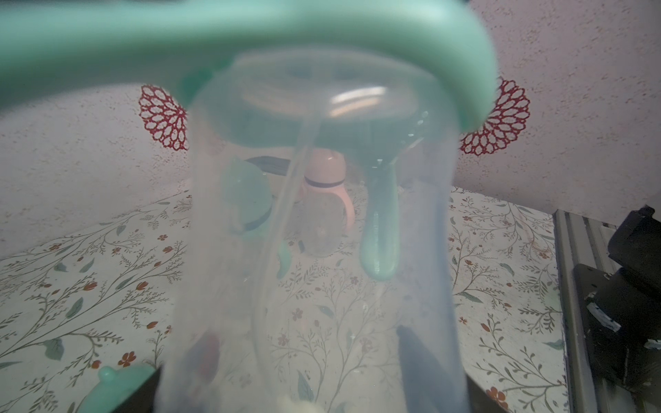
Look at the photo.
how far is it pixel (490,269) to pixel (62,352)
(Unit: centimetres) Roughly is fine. roughly 59 centimeters
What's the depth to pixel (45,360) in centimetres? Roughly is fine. roughly 26 centimeters
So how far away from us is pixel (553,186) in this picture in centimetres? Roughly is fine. roughly 52 centimeters
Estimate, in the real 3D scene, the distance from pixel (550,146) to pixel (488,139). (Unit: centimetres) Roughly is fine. roughly 11 centimeters
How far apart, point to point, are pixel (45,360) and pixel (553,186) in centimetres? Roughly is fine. roughly 90 centimeters
